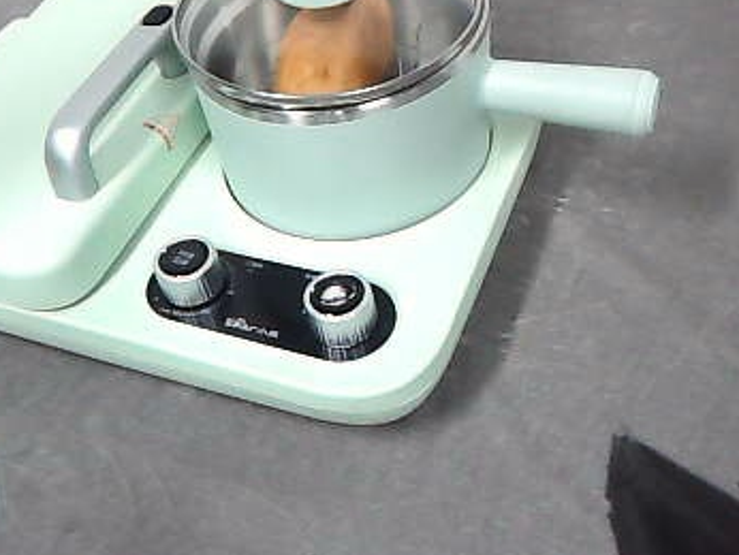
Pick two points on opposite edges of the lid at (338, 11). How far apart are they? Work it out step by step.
True span ≈ 15.8 cm
Opposite edges: (175, 19), (486, 4)
Apparent span = √((486 - 175)² + (19 - 4)²) = 311 px
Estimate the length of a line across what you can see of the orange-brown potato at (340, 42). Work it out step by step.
True span ≈ 5.8 cm
Opposite edges: (279, 53), (392, 34)
Apparent span = √((392 - 279)² + (53 - 34)²) = 115 px
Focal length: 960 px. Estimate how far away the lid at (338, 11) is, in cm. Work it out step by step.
Distance from the camera = focal length · true span / apparent span = 960 · 15.8 / 311 = 48.8 cm
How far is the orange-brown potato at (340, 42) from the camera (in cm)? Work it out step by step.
Distance from the camera = focal length · true span / apparent span = 960 · 5.8 / 115 = 48.4 cm
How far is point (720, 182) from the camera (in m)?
0.550
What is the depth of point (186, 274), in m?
0.477
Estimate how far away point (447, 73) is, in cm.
44.8
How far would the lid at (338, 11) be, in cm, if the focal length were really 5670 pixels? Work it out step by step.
Distance from the camera = focal length · true span / apparent span = 5670 · 15.8 / 311 = 288.1 cm
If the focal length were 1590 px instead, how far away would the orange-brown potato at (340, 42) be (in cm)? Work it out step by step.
Distance from the camera = focal length · true span / apparent span = 1590 · 5.8 / 115 = 80.2 cm
